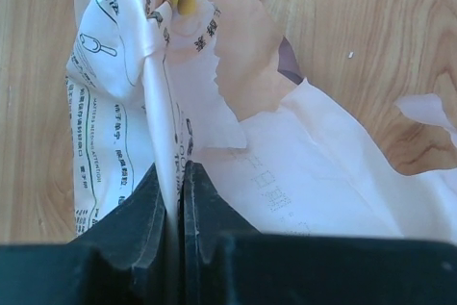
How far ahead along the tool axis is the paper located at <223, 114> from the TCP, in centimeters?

About 3.2 cm

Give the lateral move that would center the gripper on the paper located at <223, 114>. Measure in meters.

0.026 m right

